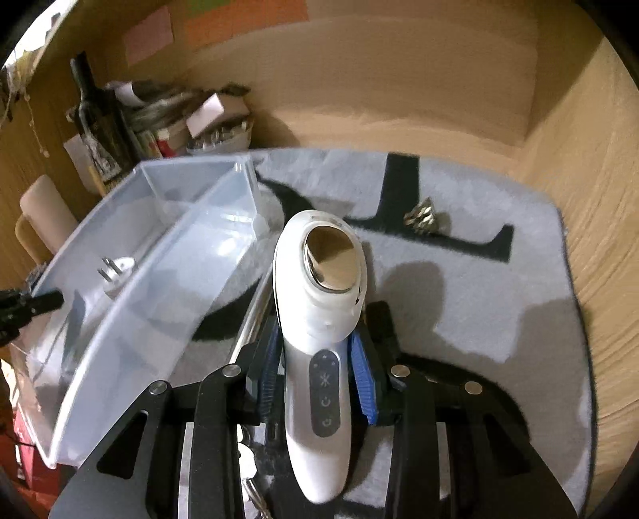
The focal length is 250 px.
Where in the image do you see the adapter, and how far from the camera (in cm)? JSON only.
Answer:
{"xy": [118, 274], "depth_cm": 16.8}

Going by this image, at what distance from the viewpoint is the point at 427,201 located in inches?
7.42

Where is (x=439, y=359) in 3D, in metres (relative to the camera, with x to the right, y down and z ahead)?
(0.081, 0.060, 0.134)

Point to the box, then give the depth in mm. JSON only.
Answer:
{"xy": [160, 280], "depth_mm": 122}

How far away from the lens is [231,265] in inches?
7.91

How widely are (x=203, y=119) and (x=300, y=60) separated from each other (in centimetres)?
16.2

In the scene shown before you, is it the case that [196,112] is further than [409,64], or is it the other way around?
[196,112]

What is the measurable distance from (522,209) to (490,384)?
190 mm

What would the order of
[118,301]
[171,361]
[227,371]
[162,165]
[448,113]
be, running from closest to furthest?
[227,371], [118,301], [171,361], [162,165], [448,113]

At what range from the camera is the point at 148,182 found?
0.229 meters

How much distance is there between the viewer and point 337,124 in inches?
12.80

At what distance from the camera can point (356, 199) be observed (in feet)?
0.788

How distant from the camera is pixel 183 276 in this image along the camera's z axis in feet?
0.472

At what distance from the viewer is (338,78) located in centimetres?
26.7

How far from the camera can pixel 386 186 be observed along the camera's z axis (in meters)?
0.248

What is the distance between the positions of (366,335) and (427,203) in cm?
14.0

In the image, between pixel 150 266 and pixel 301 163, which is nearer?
pixel 150 266

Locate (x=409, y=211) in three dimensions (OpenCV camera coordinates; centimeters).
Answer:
(9.4, -5.2, 22.2)

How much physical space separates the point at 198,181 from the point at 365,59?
262 mm

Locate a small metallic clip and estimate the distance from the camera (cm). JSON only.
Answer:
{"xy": [423, 218], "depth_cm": 18.9}
